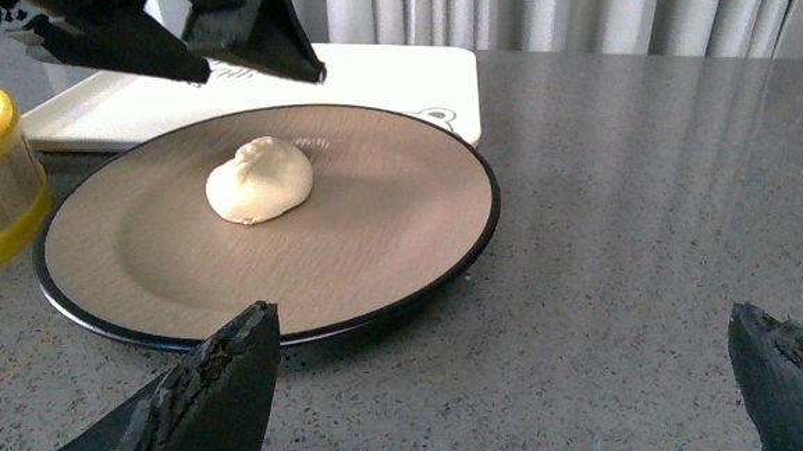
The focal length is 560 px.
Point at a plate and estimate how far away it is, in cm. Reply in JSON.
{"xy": [347, 230], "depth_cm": 30.1}
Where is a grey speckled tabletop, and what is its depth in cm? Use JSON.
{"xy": [667, 216], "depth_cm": 36.6}
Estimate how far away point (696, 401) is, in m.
0.237
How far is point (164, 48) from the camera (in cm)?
26.7
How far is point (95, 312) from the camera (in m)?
0.211
